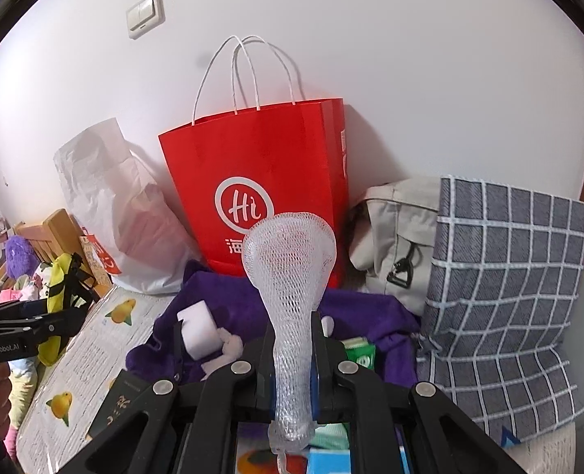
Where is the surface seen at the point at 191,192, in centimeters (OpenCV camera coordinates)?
(-14.2, -6.4, 33.4)

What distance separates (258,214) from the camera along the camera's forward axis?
318 millimetres

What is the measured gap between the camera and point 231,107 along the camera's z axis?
1.168 feet

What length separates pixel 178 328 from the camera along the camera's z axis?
32.3cm

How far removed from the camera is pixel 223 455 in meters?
0.037

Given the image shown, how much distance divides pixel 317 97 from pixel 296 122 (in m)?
0.116

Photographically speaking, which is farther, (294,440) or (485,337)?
(485,337)

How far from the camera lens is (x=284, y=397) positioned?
7.5cm

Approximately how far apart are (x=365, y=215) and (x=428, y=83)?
0.713 feet

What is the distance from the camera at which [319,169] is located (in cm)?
26.5

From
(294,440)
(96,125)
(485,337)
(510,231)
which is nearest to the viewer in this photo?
(294,440)

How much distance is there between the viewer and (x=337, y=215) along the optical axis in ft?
1.008

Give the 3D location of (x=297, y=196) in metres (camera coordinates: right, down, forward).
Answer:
(0.007, -0.047, 0.290)

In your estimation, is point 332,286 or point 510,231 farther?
point 332,286

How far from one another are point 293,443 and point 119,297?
0.522 metres

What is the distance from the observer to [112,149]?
28.3 centimetres

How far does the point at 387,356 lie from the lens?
0.250 meters

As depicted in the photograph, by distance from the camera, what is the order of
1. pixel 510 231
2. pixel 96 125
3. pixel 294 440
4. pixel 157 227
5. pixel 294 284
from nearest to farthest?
pixel 294 440
pixel 294 284
pixel 510 231
pixel 96 125
pixel 157 227

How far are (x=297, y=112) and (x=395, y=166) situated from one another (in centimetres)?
18.5

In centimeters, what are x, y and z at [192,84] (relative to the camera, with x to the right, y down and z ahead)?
(-16.6, -25.9, 34.3)

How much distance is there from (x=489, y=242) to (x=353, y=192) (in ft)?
0.736

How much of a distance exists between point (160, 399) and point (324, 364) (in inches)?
2.06

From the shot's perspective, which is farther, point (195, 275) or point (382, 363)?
point (195, 275)
